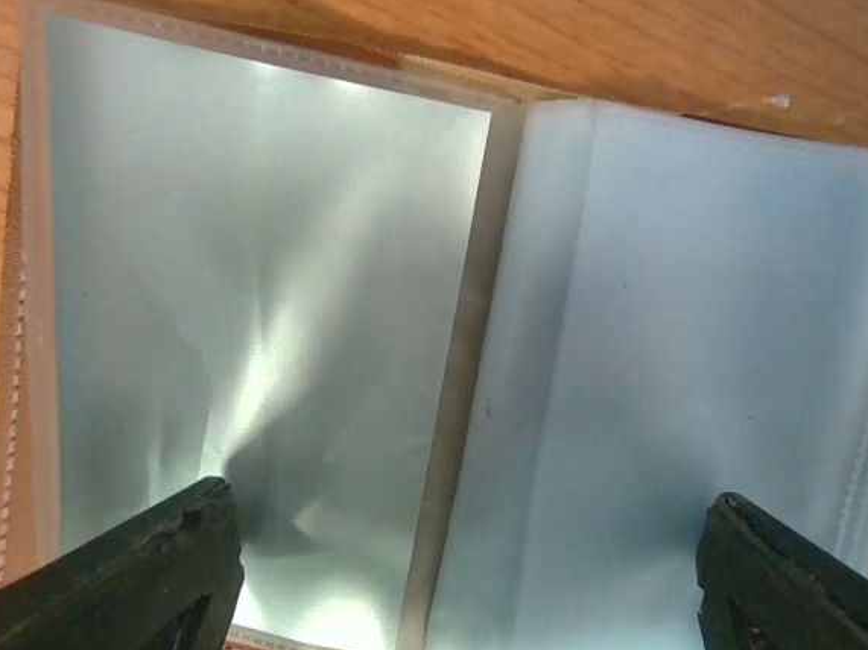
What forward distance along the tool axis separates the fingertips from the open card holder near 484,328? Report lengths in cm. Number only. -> 1.4
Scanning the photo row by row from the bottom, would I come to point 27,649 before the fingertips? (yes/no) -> Yes
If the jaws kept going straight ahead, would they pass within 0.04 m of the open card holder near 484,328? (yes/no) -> Yes
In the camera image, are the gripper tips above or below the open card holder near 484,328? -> Below
